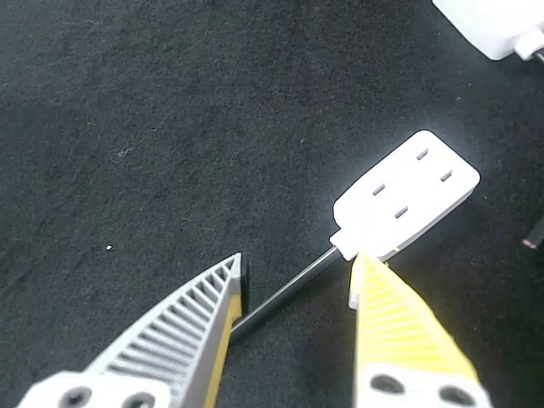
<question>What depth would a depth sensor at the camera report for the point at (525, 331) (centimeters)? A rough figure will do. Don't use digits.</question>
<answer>fourteen centimetres</answer>
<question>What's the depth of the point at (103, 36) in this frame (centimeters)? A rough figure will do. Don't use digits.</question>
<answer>twenty-three centimetres</answer>
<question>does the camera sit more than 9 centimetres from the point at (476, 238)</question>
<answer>yes</answer>
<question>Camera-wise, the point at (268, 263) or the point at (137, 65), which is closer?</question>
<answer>the point at (268, 263)</answer>
